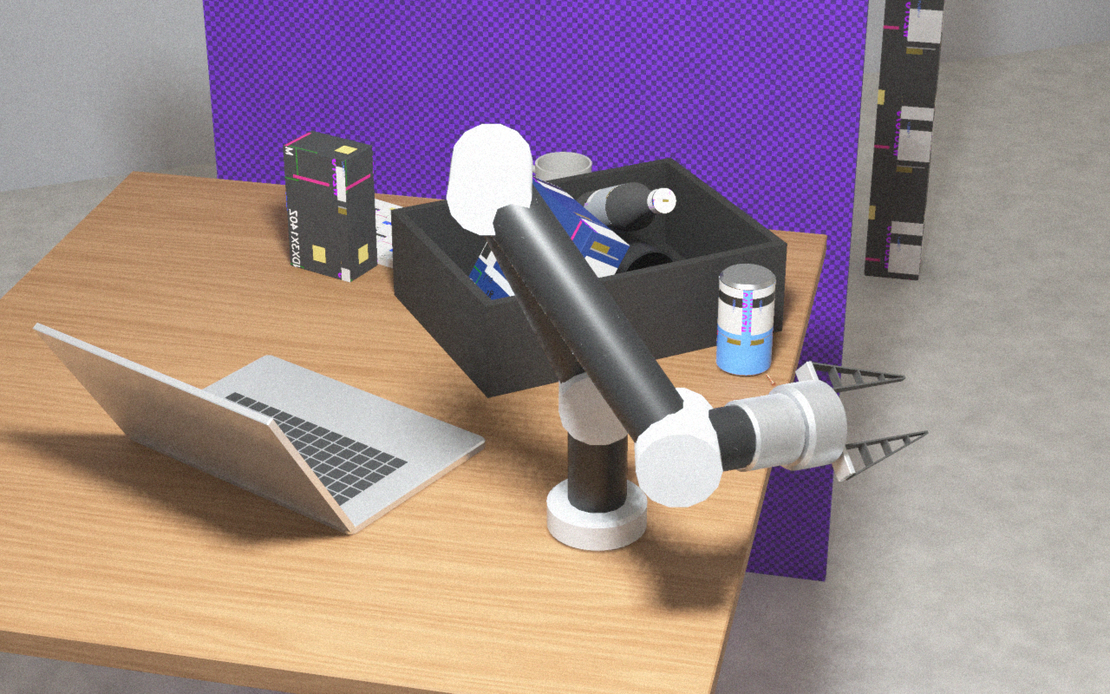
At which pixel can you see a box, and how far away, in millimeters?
(330,206), 2639 millimeters

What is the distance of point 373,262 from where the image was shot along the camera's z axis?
2711 millimetres

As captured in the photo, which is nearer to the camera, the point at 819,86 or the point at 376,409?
the point at 376,409

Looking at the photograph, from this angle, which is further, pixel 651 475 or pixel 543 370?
pixel 543 370

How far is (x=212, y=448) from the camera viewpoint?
216.5cm

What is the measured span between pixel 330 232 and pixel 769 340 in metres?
0.603

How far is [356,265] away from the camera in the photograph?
2679 millimetres

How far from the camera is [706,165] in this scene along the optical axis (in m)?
3.171

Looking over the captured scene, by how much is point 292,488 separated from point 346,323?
0.487 metres

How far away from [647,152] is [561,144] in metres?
0.136

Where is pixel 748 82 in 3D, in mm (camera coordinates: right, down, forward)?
(292, -398, 3094)

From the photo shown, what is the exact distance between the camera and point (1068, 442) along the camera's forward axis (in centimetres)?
388.0

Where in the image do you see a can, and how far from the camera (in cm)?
[745, 319], 241.0 cm

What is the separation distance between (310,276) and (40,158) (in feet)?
7.997

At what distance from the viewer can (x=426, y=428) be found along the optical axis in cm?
232.0

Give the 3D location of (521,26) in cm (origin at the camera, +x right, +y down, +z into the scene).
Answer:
(-5.1, -48.9, 313.3)

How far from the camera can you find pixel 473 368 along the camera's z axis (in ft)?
7.963

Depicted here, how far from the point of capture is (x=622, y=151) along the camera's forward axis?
3.191 metres

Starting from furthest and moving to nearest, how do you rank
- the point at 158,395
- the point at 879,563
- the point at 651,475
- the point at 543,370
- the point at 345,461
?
the point at 879,563 → the point at 543,370 → the point at 345,461 → the point at 158,395 → the point at 651,475
